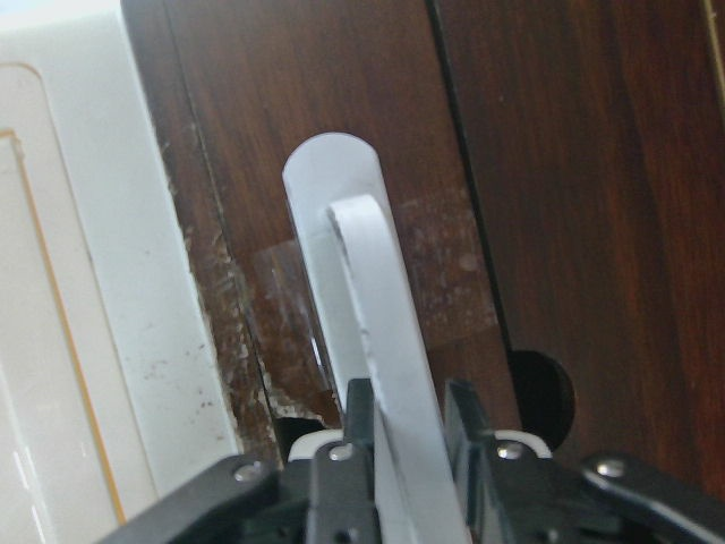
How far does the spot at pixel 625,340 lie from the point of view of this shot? 183 millimetres.
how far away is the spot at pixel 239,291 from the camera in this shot 162 millimetres.
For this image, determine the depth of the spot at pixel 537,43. 176 millimetres.
